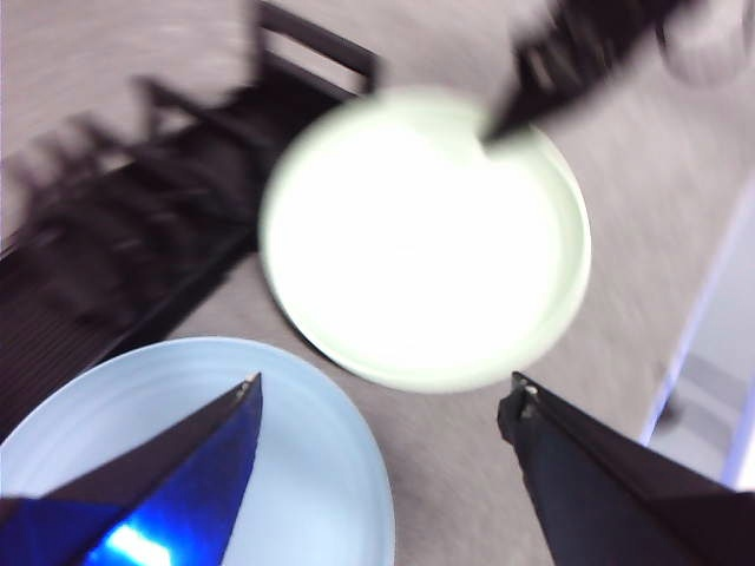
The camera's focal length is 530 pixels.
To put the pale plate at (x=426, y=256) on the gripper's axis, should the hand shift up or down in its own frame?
Down
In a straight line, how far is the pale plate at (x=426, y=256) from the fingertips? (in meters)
About 0.238m
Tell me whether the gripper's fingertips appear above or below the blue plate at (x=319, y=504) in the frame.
Above
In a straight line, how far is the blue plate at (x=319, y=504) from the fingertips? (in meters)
About 0.171m
